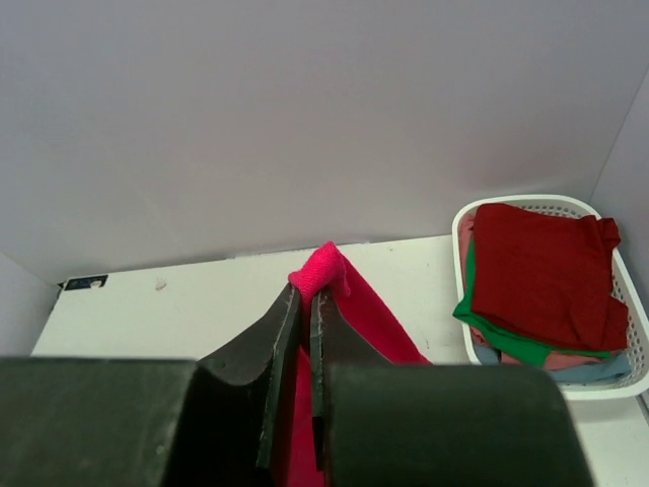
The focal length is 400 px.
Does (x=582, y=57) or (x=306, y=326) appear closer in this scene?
(x=306, y=326)

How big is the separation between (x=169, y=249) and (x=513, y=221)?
69.1cm

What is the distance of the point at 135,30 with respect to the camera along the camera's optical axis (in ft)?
1.676

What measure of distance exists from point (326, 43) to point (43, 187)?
0.583 meters

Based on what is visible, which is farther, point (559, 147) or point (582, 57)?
point (559, 147)

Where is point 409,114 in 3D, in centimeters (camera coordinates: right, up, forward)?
(12.8, 20.5, 60.0)

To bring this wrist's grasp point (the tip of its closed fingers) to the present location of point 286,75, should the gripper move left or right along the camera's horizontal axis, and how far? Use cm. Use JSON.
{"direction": "left", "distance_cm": 4.8}

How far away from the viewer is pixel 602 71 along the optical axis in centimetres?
53.9

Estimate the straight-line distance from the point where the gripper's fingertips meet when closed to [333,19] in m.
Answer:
0.464

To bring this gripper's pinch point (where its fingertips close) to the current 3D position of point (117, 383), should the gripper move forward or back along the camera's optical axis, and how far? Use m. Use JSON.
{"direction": "back", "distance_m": 0.117}

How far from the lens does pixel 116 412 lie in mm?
31

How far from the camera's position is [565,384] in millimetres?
573

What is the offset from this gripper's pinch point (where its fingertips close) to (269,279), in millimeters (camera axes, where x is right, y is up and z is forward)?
(-109, -46, 676)

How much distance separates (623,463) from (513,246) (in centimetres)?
32.2

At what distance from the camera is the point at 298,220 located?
31.20 inches

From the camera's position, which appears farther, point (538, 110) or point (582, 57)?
point (538, 110)

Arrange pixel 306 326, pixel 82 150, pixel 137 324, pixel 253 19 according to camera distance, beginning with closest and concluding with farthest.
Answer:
pixel 306 326
pixel 253 19
pixel 82 150
pixel 137 324

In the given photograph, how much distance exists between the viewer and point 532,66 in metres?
0.536

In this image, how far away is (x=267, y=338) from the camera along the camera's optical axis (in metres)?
0.093

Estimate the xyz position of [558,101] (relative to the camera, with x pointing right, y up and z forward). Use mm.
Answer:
(341, 216, 575)

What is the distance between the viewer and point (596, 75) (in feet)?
1.780

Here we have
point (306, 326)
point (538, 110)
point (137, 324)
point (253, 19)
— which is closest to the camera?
point (306, 326)

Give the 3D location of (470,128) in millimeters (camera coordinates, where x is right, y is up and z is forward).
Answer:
(226, 189, 616)

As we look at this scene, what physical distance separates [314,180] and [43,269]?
70.4cm

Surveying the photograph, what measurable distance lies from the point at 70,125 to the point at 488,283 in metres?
0.694

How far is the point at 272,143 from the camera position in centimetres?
64.7

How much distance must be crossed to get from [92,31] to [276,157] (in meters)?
0.301
